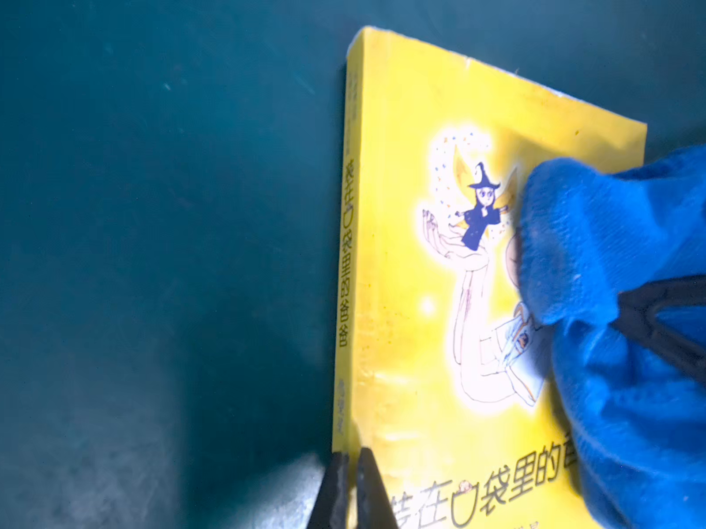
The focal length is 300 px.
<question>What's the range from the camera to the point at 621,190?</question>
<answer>Roughly 108 millimeters.</answer>
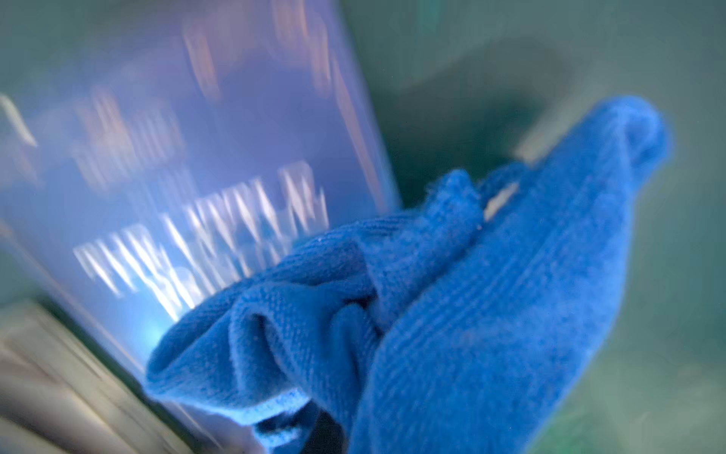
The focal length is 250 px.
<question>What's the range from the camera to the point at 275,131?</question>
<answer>Roughly 79 millimeters.</answer>
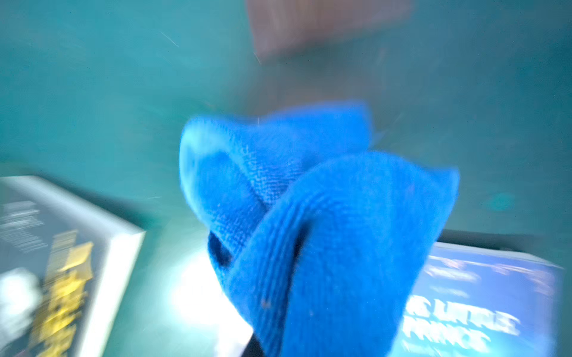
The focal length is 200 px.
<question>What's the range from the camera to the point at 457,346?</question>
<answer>Roughly 182 millimeters.</answer>
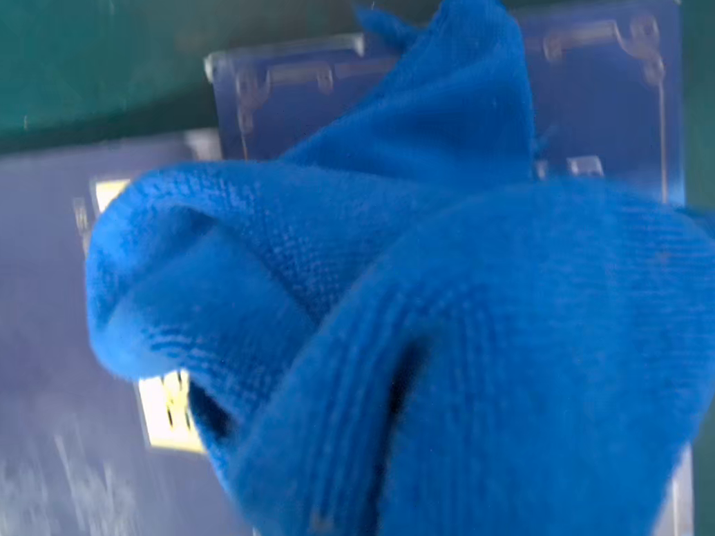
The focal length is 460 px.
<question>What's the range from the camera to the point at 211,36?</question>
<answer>Roughly 156 millimeters.</answer>
